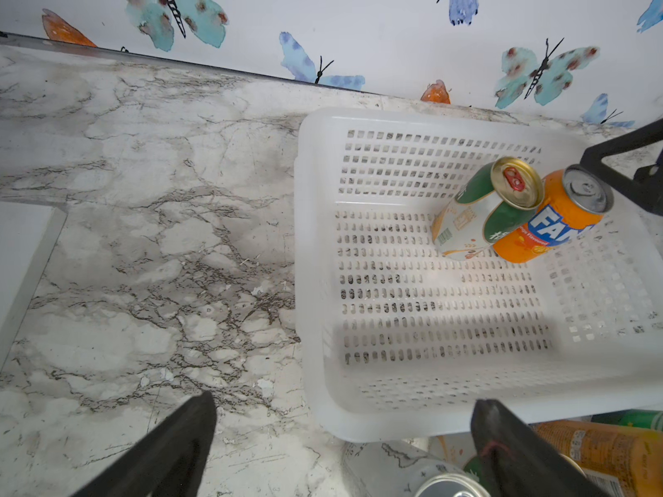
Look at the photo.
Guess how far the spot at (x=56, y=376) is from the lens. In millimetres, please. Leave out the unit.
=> 245
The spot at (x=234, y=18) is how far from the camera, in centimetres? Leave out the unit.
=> 38.1
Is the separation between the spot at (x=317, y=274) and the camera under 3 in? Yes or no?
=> No.
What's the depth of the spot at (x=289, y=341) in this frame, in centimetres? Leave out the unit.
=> 28.0
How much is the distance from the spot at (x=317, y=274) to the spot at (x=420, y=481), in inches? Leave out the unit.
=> 4.9
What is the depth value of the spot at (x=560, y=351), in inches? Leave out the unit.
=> 12.0
